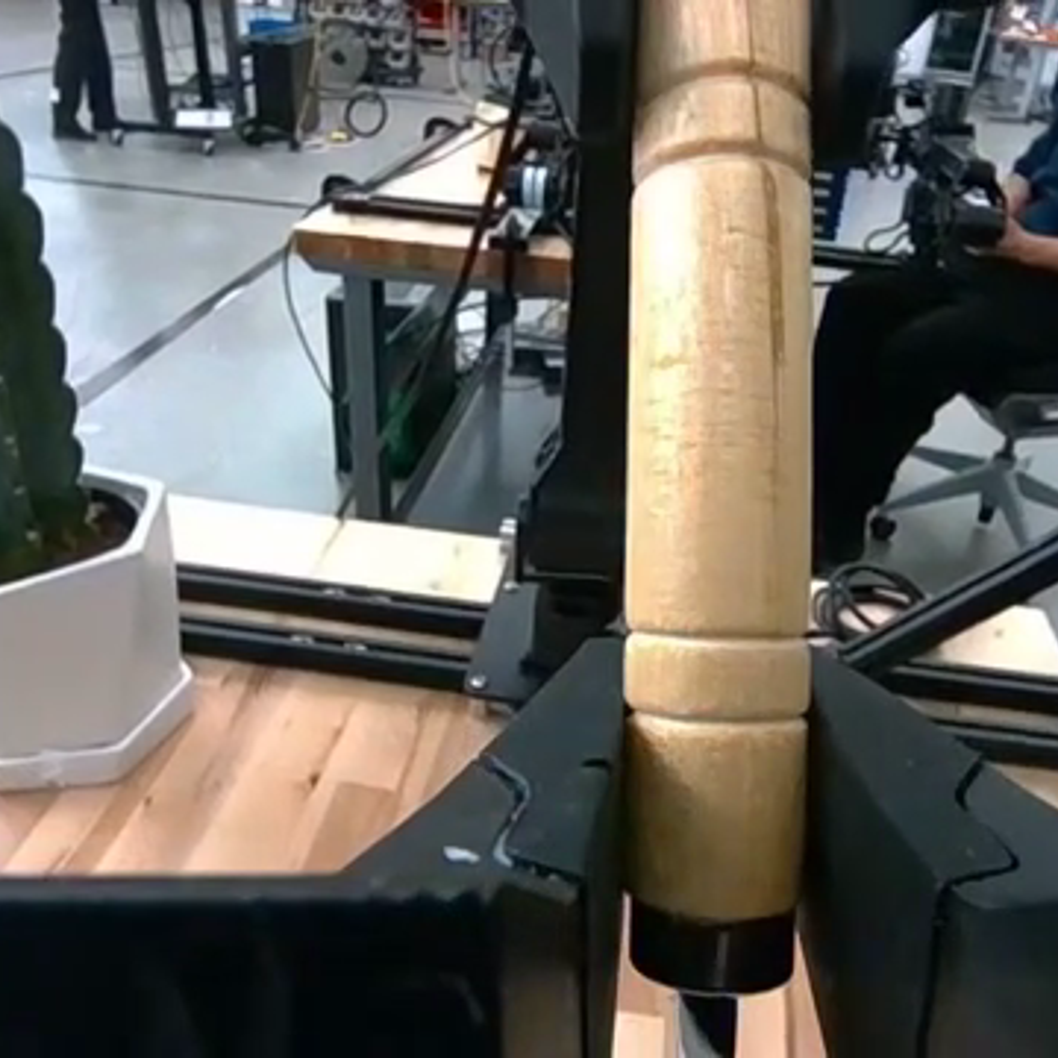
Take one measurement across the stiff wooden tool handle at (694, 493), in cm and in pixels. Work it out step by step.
True size: about 1.8 cm
Opposite edges: (629, 493), (809, 495)
Apparent size = sqrt((809 - 629)^2 + (495 - 493)^2) = 180 px
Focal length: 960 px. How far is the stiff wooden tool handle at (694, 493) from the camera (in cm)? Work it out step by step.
Depth = focal length * true size / apparent size = 960 * 1.8 / 180 = 9.6 cm
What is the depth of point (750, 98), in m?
0.09
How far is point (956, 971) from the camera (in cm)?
6.1
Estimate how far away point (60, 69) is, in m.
5.01
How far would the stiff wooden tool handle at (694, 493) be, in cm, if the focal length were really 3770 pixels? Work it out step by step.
Depth = focal length * true size / apparent size = 3770 * 1.8 / 180 = 37.7 cm
